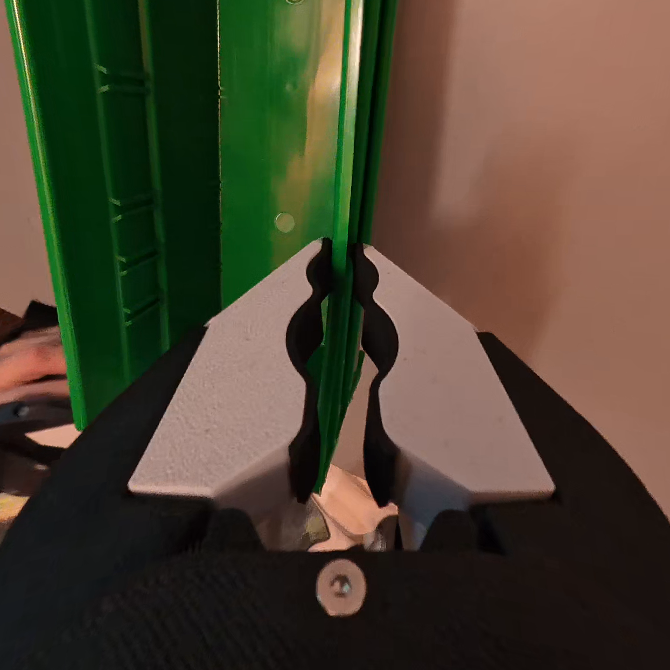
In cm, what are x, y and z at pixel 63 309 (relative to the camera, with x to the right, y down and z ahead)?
(-10.2, -1.1, 16.5)

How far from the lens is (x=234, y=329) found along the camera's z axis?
3.75 inches

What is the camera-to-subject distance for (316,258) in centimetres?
11.8

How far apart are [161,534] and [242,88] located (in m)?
0.199

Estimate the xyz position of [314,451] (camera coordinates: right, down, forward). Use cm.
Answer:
(-0.4, 2.0, 8.2)

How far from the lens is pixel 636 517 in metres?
0.064

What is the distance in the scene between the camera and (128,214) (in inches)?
6.99

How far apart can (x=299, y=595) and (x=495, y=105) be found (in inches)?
10.57

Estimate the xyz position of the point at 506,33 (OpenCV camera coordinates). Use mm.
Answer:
(94, -166, 218)

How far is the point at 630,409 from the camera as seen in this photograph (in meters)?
0.338

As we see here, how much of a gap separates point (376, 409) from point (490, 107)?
0.775 ft

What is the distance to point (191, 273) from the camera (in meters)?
0.224

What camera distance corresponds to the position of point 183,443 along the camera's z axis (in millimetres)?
73

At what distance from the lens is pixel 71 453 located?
7.2 cm

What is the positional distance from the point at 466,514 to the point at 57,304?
0.163 meters

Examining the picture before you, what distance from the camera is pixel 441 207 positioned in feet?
0.933
